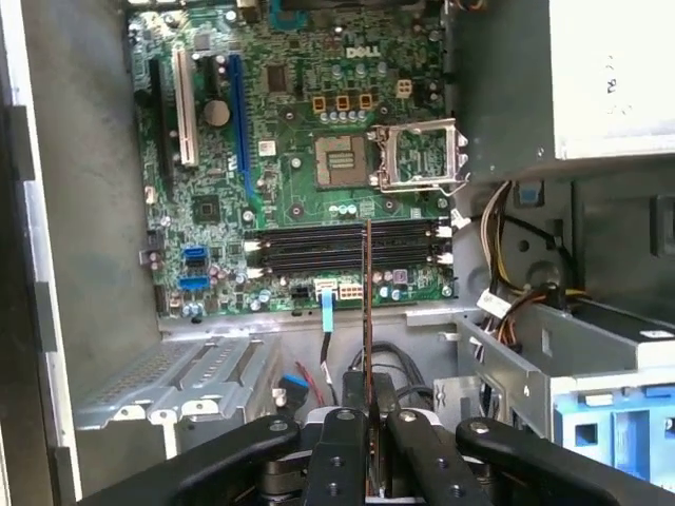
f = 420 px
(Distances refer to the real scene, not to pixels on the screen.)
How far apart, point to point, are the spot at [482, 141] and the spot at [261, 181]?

About 165 millimeters.

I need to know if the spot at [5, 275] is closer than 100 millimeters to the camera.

No.

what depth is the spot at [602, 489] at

About 80 millimeters.

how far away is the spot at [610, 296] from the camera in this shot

About 312 millimeters.

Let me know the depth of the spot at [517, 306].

About 312 millimeters.

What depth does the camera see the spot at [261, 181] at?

About 324 millimeters.

